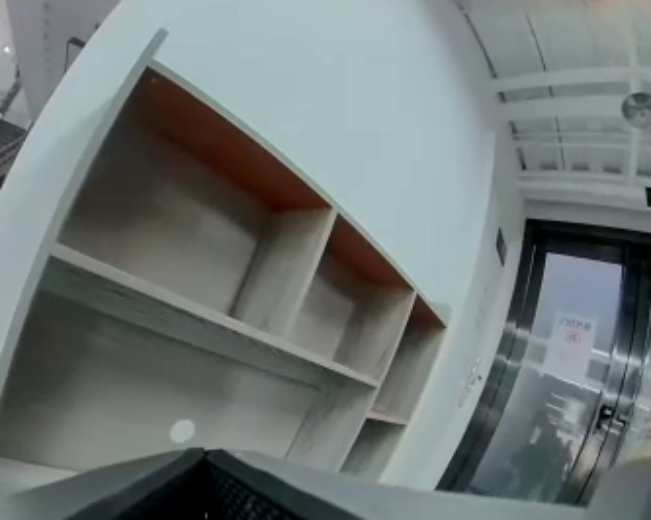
viewer distance to the spot at pixel x=427, y=214 = 100.0 cm
the spot at pixel x=468, y=253 depth (from camera) = 133.8 cm
the spot at pixel x=448, y=382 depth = 152.6 cm
greater camera distance (the spot at pixel x=69, y=272, the spot at pixel x=425, y=413) = The spot at pixel x=425, y=413
range to the spot at pixel x=116, y=370 = 33.3 cm
camera-to-spot at pixel x=42, y=333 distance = 25.3 cm
line length the spot at pixel x=425, y=413 to the spot at pixel x=427, y=214 = 92.5 cm
